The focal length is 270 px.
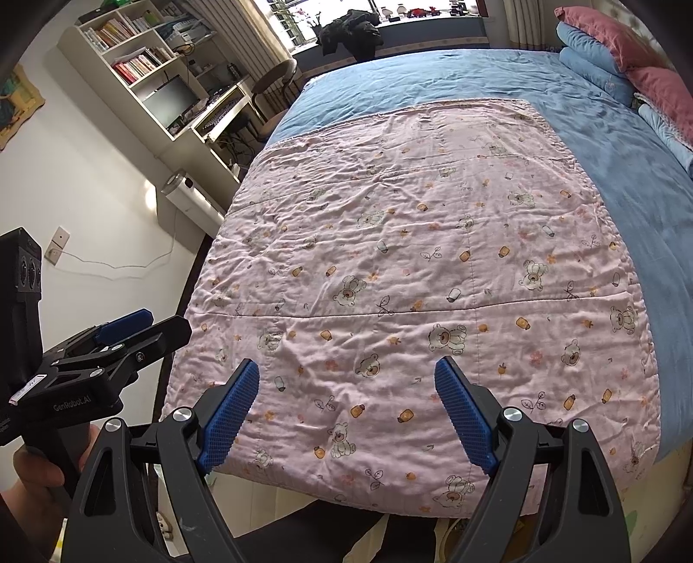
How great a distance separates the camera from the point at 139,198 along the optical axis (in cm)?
116.9

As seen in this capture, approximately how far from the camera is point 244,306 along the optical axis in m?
0.541

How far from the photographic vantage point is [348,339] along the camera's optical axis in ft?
1.395

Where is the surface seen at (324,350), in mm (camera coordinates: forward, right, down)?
(429, -34, 98)

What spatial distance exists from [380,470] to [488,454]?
313 millimetres

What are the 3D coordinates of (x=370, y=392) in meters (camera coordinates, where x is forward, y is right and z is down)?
(0.372, 0.037, 0.150)

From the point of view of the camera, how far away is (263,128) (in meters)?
1.443

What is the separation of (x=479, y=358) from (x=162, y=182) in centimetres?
185.2

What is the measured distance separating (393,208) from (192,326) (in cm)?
53.2

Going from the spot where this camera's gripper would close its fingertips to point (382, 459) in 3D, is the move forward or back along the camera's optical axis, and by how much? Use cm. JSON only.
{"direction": "forward", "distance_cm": 18.9}

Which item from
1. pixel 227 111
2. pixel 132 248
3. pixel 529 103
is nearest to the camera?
pixel 529 103

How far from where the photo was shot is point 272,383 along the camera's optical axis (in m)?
0.438

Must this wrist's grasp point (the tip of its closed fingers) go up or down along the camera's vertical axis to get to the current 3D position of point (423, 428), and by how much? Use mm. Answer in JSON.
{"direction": "down", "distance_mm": 153}

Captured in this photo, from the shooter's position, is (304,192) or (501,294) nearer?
(501,294)

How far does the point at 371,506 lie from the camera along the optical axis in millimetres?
303

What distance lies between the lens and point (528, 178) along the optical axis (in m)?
0.426

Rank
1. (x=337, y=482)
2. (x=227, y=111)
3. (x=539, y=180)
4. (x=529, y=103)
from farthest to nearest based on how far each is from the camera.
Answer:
(x=227, y=111)
(x=529, y=103)
(x=539, y=180)
(x=337, y=482)

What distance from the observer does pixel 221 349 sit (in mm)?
514

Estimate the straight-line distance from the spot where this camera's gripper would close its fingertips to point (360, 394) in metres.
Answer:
0.275

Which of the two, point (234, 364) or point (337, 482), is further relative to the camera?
point (234, 364)

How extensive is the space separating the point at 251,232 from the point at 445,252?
1.601ft

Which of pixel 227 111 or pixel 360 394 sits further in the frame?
pixel 227 111

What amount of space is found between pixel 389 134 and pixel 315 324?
0.571 meters

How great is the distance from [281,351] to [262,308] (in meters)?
0.111

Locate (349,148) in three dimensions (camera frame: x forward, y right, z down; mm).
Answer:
(684, 14, -406)

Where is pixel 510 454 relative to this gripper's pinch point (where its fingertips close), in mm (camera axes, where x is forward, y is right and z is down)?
(-70, 51, 15)

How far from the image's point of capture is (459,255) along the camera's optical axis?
41.8 cm
